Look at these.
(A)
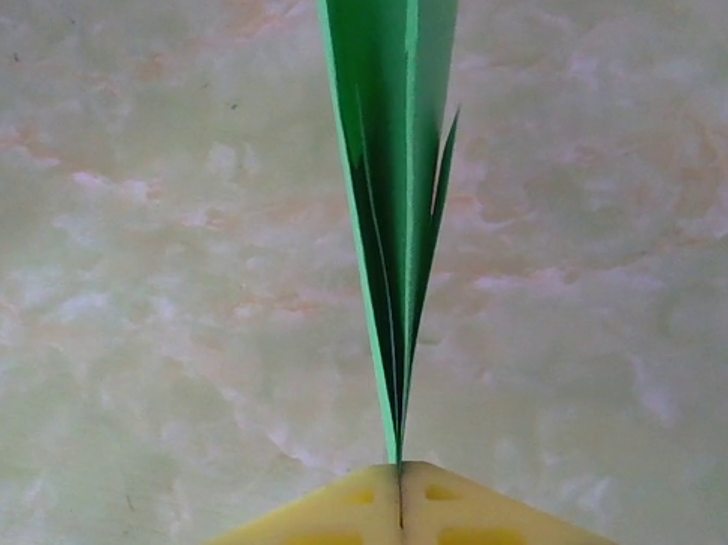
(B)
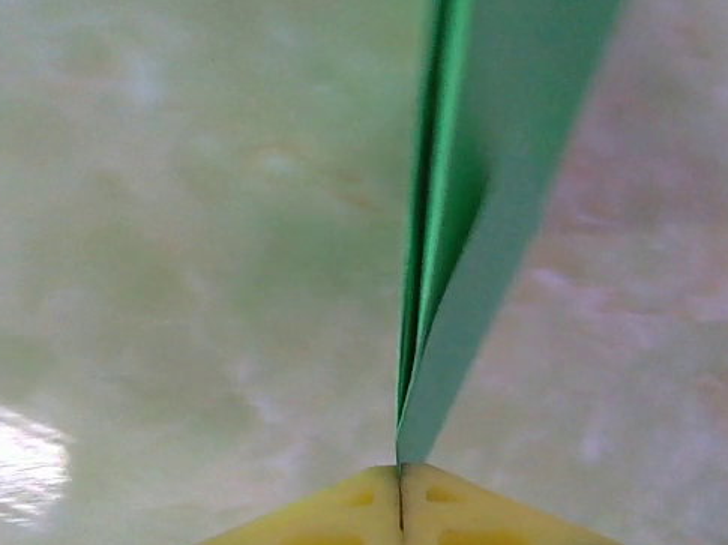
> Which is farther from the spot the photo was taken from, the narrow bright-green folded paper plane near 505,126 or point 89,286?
the narrow bright-green folded paper plane near 505,126
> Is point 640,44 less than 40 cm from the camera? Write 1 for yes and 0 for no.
1
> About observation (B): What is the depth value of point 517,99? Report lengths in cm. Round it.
Somewhere near 17 cm.
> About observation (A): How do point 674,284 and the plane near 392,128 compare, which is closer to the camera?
The plane near 392,128 is nearer.
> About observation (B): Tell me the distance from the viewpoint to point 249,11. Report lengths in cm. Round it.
13 cm or so.
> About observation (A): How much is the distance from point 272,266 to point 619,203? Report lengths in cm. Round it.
Around 14 cm.
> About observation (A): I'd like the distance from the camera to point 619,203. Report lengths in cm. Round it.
23 cm, roughly.
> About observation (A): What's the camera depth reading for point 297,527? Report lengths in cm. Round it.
I'd say 7 cm.
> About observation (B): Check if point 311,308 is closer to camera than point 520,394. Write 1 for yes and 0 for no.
1
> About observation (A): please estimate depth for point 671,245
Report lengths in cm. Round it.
23 cm from the camera.
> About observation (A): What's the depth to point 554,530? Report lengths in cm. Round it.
Looks like 7 cm.
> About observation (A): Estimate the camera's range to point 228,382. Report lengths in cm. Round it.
Estimated at 23 cm.
